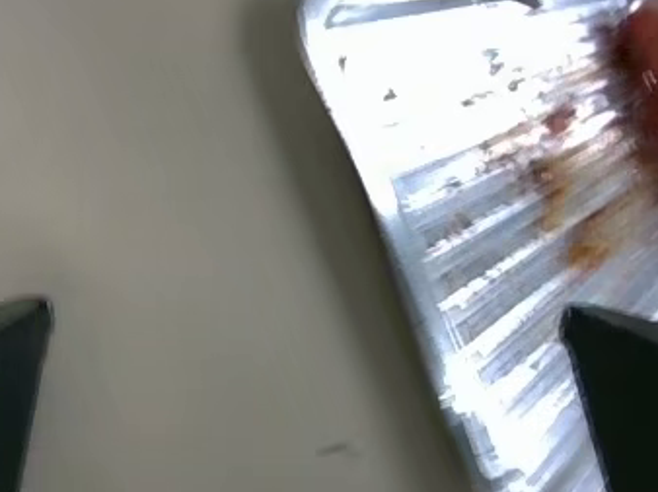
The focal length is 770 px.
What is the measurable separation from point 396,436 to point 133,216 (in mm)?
65

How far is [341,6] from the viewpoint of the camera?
15.8 cm

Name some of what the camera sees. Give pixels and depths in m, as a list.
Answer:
- tray [507,232]: 0.190 m

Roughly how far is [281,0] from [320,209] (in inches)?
1.63

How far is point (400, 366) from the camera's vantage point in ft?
0.489

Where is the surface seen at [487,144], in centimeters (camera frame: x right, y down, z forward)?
(3.8, -2.5, 19.3)

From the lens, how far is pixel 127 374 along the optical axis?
0.106 metres

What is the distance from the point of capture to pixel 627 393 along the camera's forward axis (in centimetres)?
8.8

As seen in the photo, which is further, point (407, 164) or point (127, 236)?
point (407, 164)

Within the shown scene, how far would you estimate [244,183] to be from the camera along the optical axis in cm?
13.1

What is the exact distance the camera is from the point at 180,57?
0.128 m

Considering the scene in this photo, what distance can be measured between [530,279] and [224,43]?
3.89 inches

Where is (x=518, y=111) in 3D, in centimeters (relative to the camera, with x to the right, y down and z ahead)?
(4.9, -3.5, 20.9)

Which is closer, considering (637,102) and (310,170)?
(310,170)

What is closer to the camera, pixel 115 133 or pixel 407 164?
pixel 115 133

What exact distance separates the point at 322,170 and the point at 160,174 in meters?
0.037

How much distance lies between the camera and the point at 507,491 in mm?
160

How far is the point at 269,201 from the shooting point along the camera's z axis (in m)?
0.136
